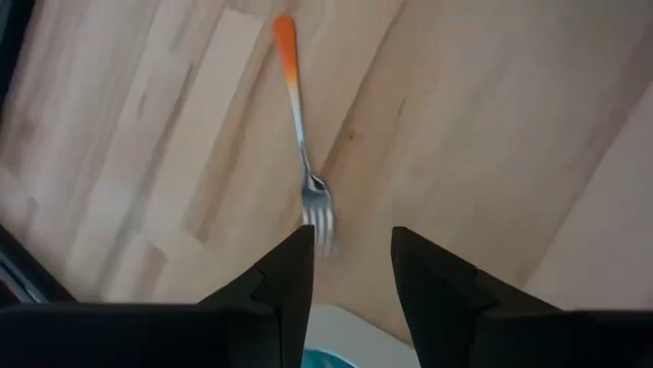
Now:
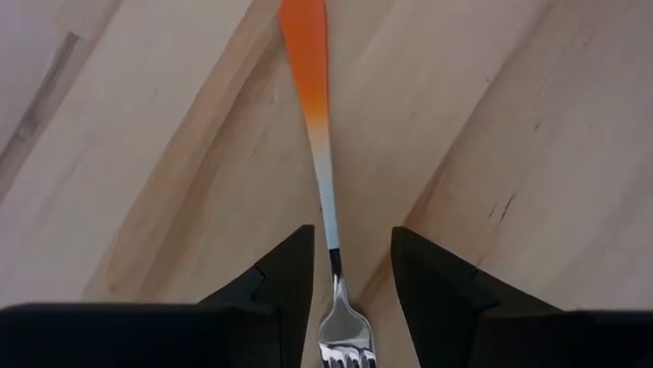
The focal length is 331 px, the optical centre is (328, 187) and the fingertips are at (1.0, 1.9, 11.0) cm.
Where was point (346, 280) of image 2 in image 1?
[312, 162]
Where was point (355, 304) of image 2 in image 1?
[318, 175]
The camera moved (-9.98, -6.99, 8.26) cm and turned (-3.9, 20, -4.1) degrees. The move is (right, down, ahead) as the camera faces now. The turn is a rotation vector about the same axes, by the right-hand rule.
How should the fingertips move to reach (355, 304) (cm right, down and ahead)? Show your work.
In image 1: (318, 175)
Lens distortion: small
Without the rotation = (318, 175) rotated by (3.9, -20, 4.1) degrees = (198, 145)
Parallax in y = 145 - 304 = -159 px
Pixels from centre = 145 - 187 = -42 px
Depth = (focal length * move down - pixels from centre * move ahead) / parallax = (331 * (-6.99) - (-42) * 8.26) / (-159) = (-2313.69 - (-346.92)) / (-159) = -1966.77 / (-159) = 12.4 cm
Right of the camera = (x - centre x) * depth / focal length = (355 - 328) * 12.4 / 331 = 1.0 cm
Down from the camera = (y - centre y) * depth / focal length = (304 - 187) * 12.4 / 331 = 4.4 cm
Offset = (right, down, depth) - fingertips = (1.0, 4.4, 12.4) - (1.0, 1.9, 11.0) = (0.0, 2.5, 1.4) cm
If I closed now, would that point be between the fingertips? no
